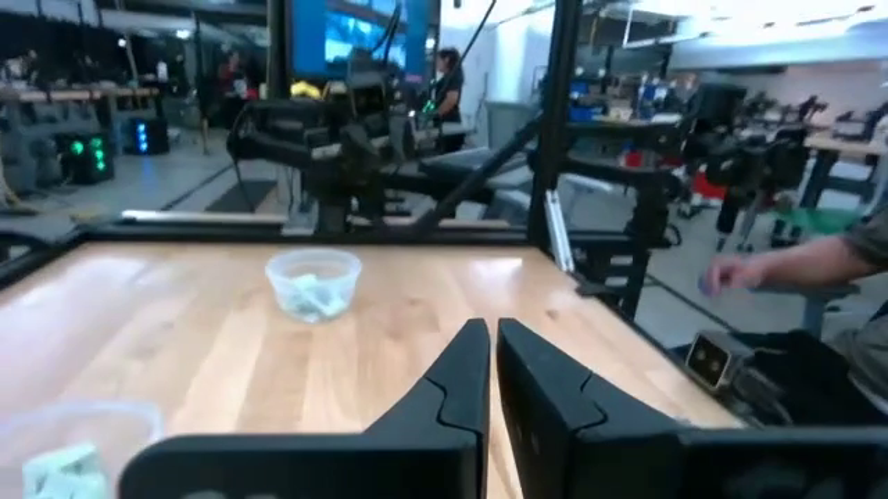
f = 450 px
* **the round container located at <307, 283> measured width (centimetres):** 8.8
